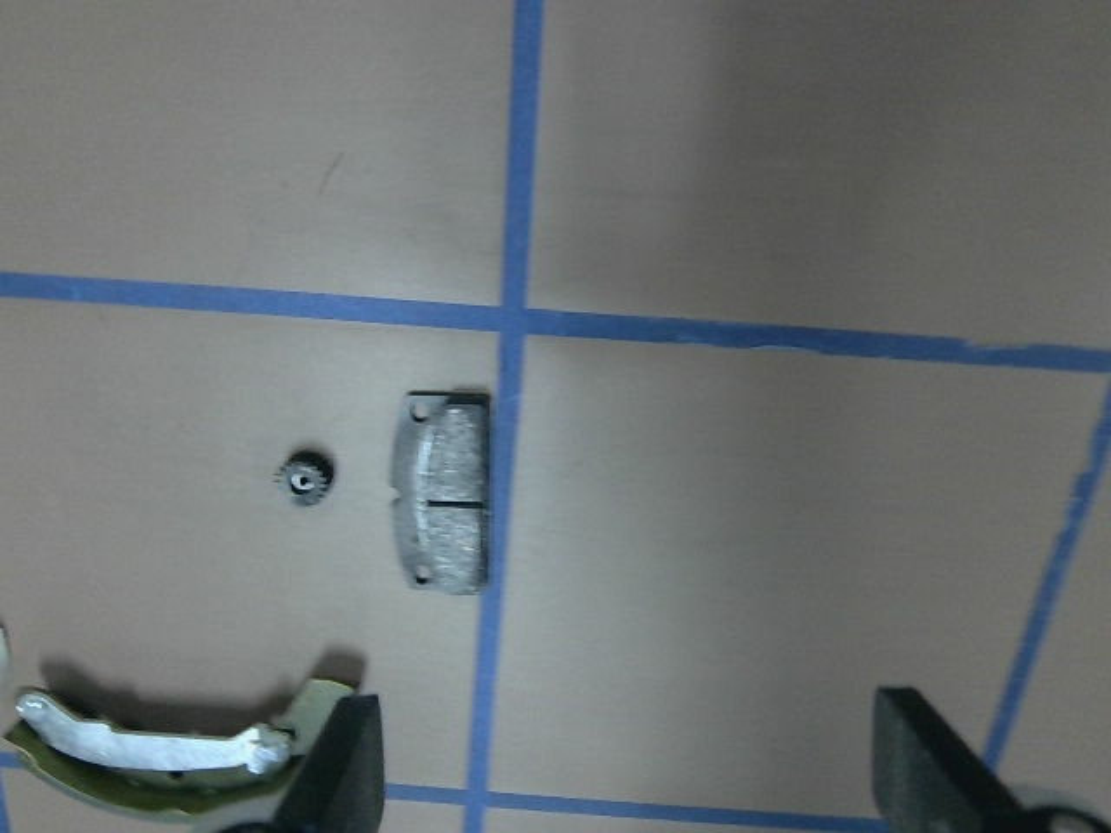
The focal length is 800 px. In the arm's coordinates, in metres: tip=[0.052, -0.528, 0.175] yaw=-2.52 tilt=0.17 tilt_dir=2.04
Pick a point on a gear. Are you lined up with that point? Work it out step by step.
Gear: pixel (308, 476)
Going straight down, the gripper lands at: (603, 439)
Offset right in the image ≈ -0.120 m
Offset up in the image ≈ -0.010 m
Image right, in the arm's axes = (cos(yaw), sin(yaw)) = (cos(-2.52), sin(-2.52)) = (-0.813, -0.582)
Image up, in the arm's axes = (-sin(yaw), cos(yaw)) = (0.582, -0.813)
Move = offset right × image right + offset up × image up = -0.120 × (-0.813, -0.582) + (-0.010) × (0.582, -0.813) = (0.092, 0.078) m
Target = tip + move = (0.052, -0.528) + (0.092, 0.078) = (0.144, -0.450) m
Length of the move = √(0.092² + 0.078²) = 0.121 m
Lined up (within 0.02 m)? 0.121 ≥ 0.02, so no
